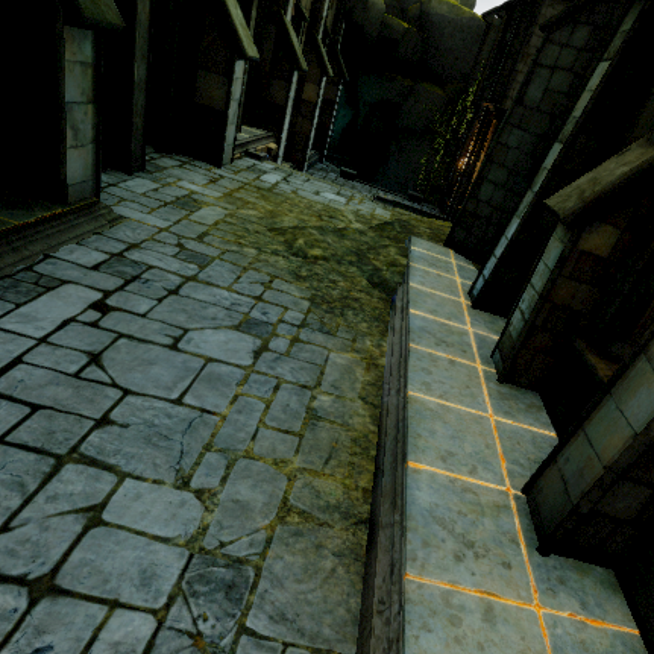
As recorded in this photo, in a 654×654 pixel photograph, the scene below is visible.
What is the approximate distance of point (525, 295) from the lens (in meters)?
5.71

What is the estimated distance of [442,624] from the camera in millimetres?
2666

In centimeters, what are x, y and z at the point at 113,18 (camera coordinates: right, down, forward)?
(-247, -359, 660)

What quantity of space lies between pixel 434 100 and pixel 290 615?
32.9m

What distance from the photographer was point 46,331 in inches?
194

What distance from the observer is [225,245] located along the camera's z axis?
8.11m

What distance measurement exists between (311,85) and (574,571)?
2291 cm

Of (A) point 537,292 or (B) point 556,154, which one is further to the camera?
(B) point 556,154

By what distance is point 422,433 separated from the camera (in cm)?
435

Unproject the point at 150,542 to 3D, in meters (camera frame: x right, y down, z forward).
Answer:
(-1.11, 1.39, 3.14)

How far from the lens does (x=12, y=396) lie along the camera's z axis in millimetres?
4050

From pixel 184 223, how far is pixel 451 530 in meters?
6.78

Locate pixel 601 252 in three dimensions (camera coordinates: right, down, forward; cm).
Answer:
(290, -77, 489)

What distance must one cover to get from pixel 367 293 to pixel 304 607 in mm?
5548

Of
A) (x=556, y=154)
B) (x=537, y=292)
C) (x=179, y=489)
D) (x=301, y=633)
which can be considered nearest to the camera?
(x=301, y=633)

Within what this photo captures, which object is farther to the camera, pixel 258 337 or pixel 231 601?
pixel 258 337

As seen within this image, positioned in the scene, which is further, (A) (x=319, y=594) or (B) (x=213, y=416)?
(B) (x=213, y=416)

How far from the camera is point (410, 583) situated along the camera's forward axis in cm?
288

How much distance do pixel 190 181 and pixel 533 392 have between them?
8.21 m

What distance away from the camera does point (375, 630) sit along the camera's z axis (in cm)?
279

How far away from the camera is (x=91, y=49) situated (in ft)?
22.4

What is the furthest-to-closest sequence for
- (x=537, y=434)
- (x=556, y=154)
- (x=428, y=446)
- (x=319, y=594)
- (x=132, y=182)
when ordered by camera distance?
1. (x=132, y=182)
2. (x=556, y=154)
3. (x=537, y=434)
4. (x=428, y=446)
5. (x=319, y=594)

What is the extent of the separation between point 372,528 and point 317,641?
0.97 metres
